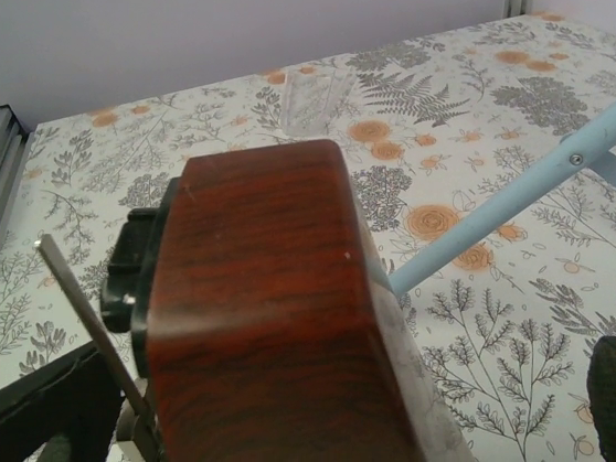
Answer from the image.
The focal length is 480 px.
1. Determine how far the end effector tips are from the metronome @ (264, 297). Report lengths in metres.
Close to 0.051 metres.
